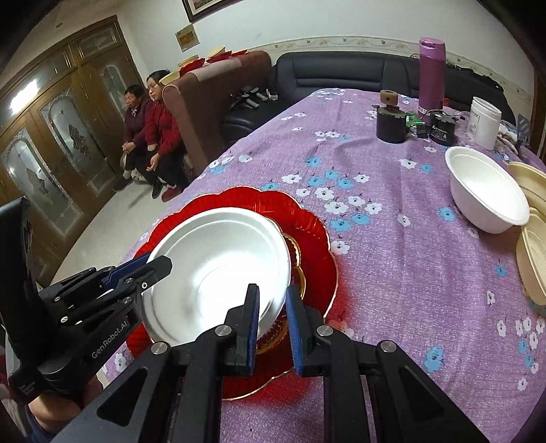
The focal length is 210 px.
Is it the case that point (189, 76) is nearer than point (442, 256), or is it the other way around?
point (442, 256)

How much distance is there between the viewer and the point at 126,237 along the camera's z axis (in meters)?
1.604

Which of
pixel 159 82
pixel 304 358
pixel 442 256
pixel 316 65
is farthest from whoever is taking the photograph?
pixel 316 65

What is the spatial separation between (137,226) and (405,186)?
6.489 ft

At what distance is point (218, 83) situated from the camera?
3.517 feet

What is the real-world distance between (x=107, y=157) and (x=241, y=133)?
2258mm

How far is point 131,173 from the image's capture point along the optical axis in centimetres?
175.5

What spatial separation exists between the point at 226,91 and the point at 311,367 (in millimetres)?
1522

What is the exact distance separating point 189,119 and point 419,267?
1.322 m

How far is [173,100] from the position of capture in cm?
96.6

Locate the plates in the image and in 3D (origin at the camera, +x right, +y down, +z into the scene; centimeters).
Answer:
(307, 232), at (3.3, -0.2, 17.7)

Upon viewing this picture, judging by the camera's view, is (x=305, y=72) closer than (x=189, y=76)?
No

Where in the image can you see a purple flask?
(432, 75)

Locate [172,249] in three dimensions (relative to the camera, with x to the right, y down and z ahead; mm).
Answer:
(-94, 14, 187)

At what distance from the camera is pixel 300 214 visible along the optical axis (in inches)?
7.30

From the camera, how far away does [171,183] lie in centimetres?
161.3

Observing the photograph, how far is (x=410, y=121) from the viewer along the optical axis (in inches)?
11.81

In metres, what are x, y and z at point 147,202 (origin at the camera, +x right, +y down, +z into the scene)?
(-1.233, -0.327, 1.853)

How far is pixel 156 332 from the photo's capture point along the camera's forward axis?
0.450 feet

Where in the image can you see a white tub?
[485, 118]
